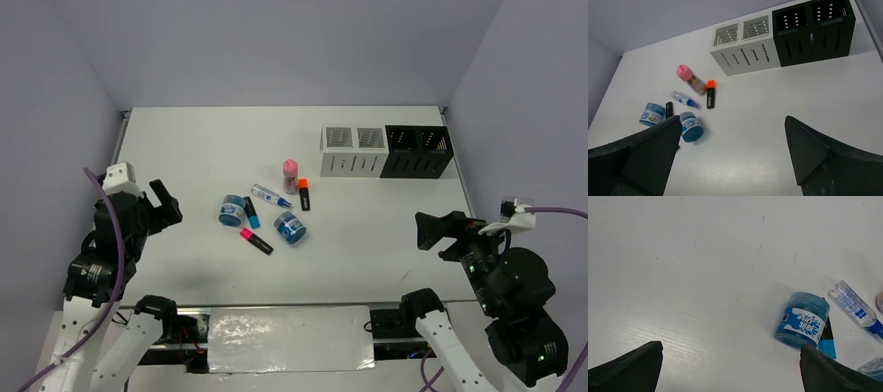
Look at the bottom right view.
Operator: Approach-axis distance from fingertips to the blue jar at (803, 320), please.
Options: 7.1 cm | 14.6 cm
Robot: 14.6 cm
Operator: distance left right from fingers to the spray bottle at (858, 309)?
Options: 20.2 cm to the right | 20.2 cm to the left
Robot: 20.2 cm to the right
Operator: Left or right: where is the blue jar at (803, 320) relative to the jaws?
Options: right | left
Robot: right
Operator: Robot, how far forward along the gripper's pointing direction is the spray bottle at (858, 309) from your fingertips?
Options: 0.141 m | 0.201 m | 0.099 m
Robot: 0.201 m
